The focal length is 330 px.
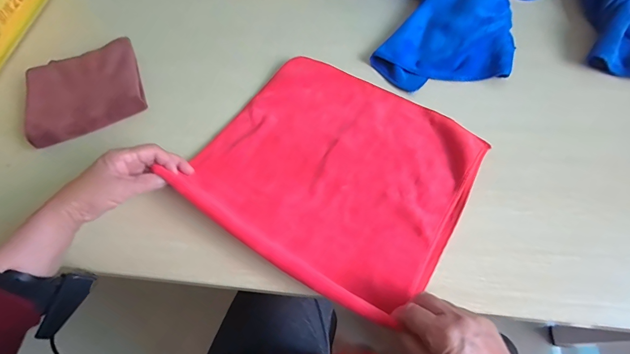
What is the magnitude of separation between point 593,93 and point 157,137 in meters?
0.704

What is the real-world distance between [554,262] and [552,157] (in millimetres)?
136

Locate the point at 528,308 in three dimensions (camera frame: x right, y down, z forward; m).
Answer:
(0.222, 0.137, 0.339)

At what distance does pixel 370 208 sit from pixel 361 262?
0.069m

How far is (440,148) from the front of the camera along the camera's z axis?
42.9cm

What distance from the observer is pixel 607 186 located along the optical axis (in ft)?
1.310

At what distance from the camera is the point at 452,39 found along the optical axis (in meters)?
0.507

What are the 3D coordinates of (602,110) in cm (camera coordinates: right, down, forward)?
(40.0, -9.2, 45.3)

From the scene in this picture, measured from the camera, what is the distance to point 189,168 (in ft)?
1.423

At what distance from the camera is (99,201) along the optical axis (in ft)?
1.182

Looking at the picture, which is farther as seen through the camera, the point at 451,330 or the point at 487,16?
the point at 487,16

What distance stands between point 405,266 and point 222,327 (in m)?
0.327

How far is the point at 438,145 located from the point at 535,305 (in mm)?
209

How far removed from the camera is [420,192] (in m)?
0.404

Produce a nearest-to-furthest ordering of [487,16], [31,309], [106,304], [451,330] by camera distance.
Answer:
[451,330] < [31,309] < [487,16] < [106,304]

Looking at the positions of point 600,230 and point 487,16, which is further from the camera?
point 487,16

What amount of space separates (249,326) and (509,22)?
0.638 meters

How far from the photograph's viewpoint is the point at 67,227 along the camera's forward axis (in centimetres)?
34.7

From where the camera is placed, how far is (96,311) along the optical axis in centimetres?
59.2

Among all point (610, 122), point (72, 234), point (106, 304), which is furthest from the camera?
point (106, 304)

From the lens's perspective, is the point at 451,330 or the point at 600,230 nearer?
the point at 451,330

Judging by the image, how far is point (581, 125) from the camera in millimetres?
442

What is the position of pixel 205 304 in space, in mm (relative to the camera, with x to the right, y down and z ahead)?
(-232, 271, 692)
